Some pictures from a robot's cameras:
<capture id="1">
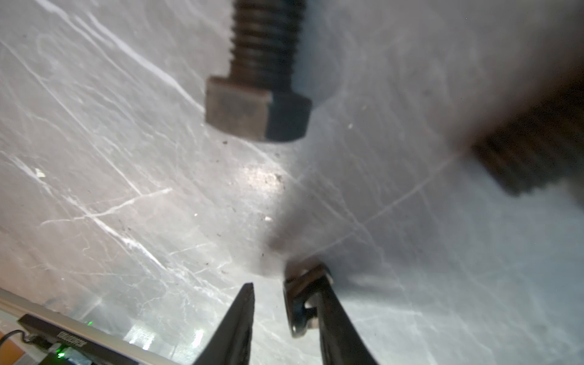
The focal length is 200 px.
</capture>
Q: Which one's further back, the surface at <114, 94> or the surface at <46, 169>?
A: The surface at <46, 169> is farther.
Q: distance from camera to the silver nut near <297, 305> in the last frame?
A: The camera is 92 millimeters from the silver nut near <297, 305> in the last frame.
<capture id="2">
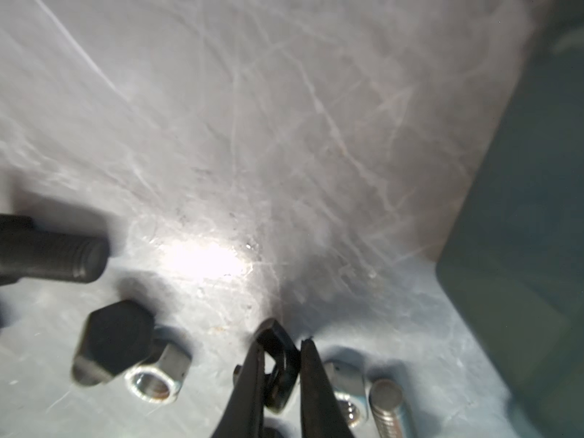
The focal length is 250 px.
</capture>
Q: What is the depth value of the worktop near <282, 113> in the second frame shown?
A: About 72 millimeters from the camera.
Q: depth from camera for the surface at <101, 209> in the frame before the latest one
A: 115 millimeters or so.
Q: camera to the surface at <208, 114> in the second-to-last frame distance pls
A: That's 44 millimeters.
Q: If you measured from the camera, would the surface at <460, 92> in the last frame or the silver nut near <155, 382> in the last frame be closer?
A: That would be the surface at <460, 92> in the last frame.
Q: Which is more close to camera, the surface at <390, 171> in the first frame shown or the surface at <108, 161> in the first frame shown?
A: The nearer one is the surface at <390, 171> in the first frame shown.
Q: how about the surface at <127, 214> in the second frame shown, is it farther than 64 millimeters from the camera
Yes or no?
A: yes
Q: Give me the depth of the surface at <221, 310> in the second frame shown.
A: It's roughly 102 millimeters from the lens.
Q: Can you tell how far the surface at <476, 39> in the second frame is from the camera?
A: Maybe 63 millimeters.
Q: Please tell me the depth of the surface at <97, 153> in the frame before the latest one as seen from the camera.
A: I'd say 94 millimeters.
